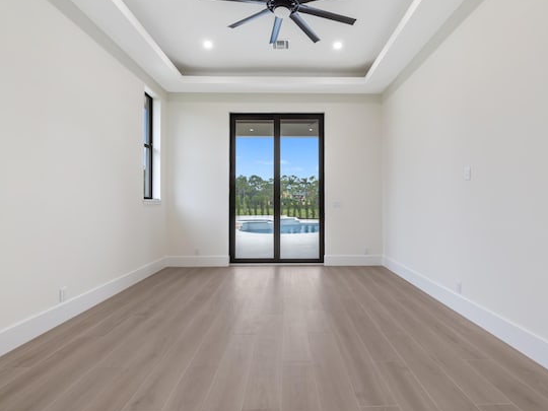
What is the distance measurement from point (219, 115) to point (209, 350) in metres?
3.91

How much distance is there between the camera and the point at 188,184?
5.17 m

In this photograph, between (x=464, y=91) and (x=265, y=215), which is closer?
(x=464, y=91)

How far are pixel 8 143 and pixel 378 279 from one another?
4.02 metres

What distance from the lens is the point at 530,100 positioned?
200 centimetres

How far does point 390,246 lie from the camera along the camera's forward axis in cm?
477

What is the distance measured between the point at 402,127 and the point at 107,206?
383 cm

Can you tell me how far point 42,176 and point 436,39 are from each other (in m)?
3.96

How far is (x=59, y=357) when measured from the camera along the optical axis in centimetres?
214

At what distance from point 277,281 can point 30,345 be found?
251cm

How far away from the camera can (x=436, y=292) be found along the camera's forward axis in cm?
325

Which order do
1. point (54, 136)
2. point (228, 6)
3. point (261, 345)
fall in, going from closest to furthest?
point (261, 345), point (54, 136), point (228, 6)

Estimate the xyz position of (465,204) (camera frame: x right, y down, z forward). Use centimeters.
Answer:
(175, -1, 275)

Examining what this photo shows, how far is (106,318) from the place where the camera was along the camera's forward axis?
2.87 m

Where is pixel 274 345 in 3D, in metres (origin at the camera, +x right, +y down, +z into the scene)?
(0.01, 1.00, 2.24)

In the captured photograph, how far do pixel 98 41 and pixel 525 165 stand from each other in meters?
4.00

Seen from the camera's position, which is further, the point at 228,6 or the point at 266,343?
the point at 228,6

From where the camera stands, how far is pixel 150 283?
13.4ft

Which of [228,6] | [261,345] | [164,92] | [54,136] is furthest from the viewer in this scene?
[164,92]

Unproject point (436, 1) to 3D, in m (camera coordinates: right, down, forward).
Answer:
(1.47, -1.84, 2.72)

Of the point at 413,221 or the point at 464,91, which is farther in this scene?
the point at 413,221

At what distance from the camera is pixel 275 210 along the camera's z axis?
532cm

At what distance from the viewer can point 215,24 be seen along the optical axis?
3666mm
